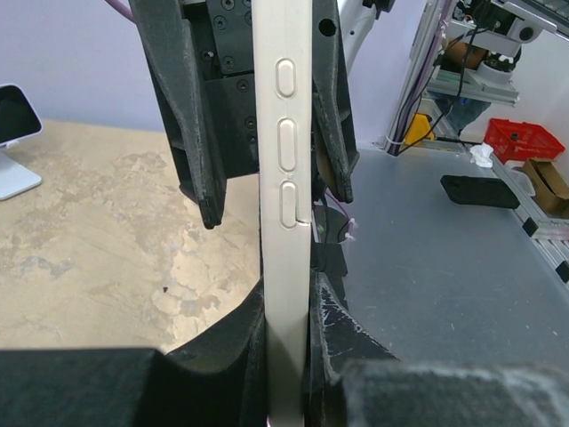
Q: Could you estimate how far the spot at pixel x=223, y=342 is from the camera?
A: Approximately 8.4 cm.
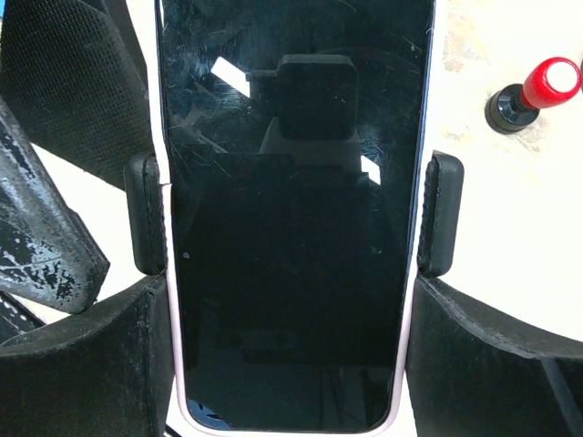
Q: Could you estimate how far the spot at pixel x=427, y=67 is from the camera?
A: Approximately 9.7 cm.
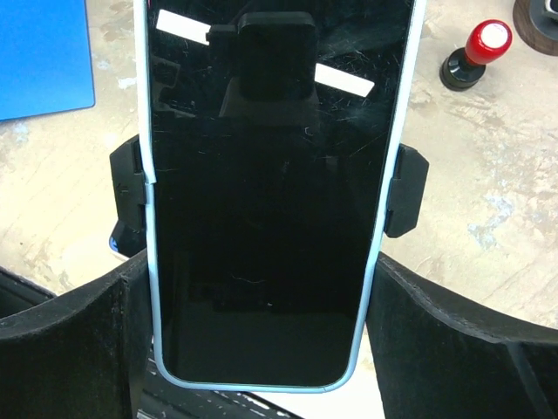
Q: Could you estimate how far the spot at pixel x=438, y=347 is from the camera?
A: Approximately 8.5 cm.
